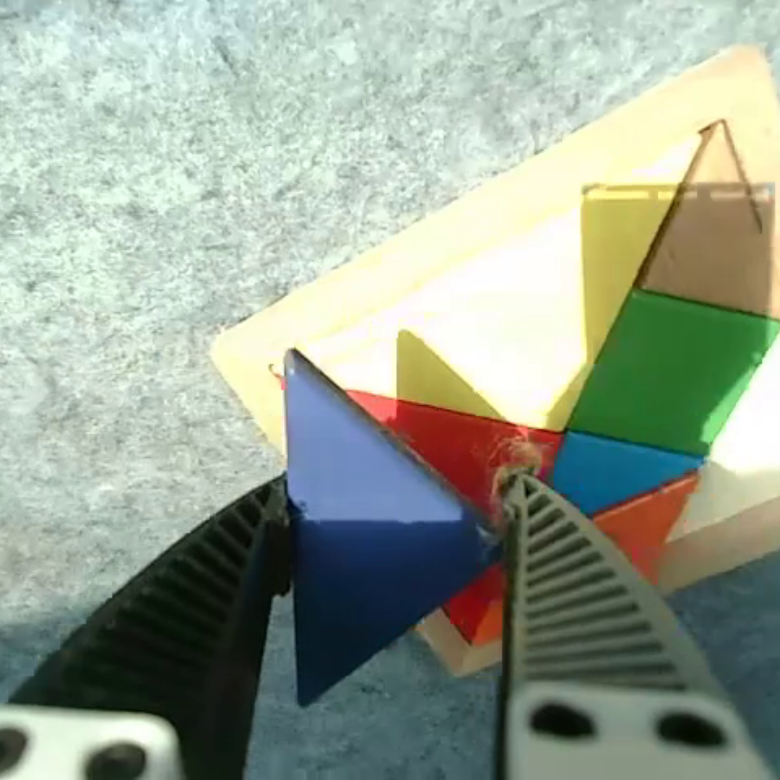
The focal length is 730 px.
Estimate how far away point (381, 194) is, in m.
0.154
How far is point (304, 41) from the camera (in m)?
0.141
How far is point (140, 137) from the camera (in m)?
0.150
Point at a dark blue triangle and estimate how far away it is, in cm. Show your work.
Position in the image: (353, 520)
Endpoints: (295, 528), (485, 519)
Size in the image = √((485 - 295)² + (528 - 519)²) = 190 px
Actual size ≈ 3.1 cm
Depth = focal length × actual size / size in the image = 730 × 3.1 / 190 = 11.9 cm
